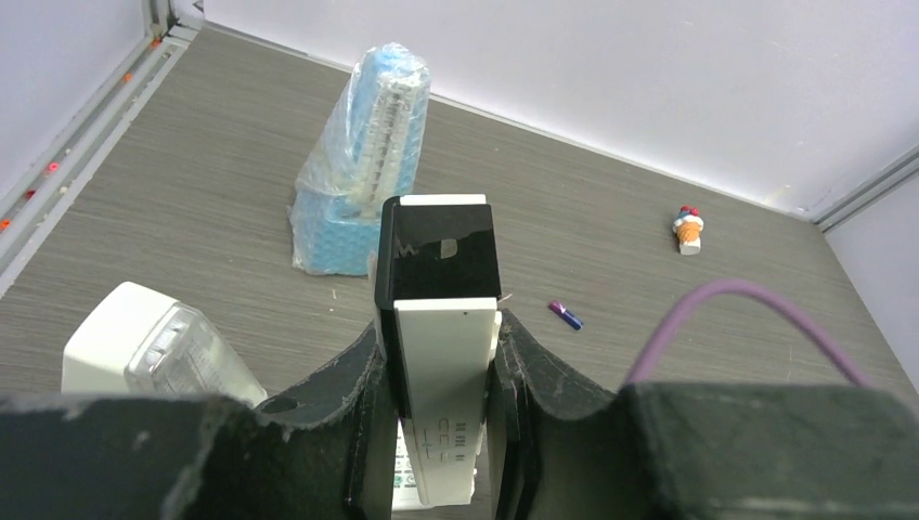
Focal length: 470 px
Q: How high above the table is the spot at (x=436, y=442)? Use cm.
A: About 27.5 centimeters
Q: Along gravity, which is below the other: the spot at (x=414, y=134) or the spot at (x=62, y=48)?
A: The spot at (x=62, y=48)
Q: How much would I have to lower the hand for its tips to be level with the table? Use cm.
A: About 27.8 centimeters
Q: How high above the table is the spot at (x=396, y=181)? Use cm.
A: About 11.1 centimeters
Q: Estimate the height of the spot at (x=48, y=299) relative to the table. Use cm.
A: About 0.0 centimeters
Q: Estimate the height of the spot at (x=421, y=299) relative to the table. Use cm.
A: About 33.2 centimeters
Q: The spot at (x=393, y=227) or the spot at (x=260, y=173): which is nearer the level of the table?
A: The spot at (x=260, y=173)
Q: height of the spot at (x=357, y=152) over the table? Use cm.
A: About 13.8 centimeters
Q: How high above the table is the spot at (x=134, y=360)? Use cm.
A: About 19.7 centimeters
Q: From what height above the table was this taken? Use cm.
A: About 40.2 centimeters
